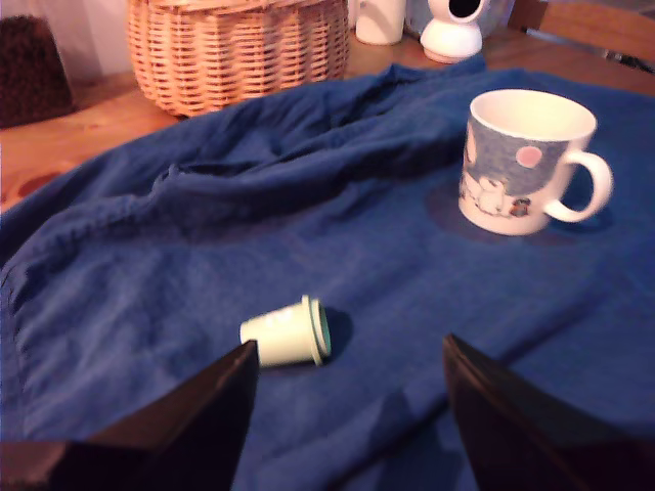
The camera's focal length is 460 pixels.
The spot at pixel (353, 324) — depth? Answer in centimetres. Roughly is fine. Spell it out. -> Twenty-seven centimetres.
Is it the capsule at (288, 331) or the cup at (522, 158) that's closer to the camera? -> The capsule.
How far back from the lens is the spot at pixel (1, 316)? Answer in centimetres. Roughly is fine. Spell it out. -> Twenty-six centimetres.
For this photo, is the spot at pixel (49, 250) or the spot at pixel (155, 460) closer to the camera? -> The spot at pixel (155, 460).
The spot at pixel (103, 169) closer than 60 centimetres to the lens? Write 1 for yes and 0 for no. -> 1
